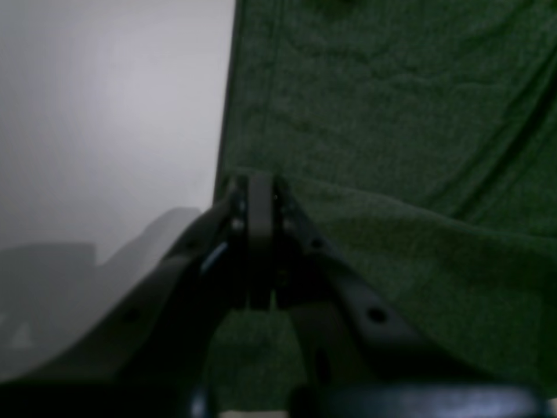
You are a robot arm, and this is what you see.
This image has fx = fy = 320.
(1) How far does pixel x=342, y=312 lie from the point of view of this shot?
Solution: 6.6 cm.
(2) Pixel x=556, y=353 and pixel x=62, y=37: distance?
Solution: 35.9 cm.
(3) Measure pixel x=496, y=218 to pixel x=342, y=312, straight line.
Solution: 18.9 cm.
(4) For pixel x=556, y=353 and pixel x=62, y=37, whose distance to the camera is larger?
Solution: Pixel x=556, y=353.
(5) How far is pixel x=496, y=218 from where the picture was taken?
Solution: 20.8 cm.
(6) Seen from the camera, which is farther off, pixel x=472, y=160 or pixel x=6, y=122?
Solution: Pixel x=472, y=160.
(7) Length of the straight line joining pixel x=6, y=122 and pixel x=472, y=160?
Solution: 26.0 cm.
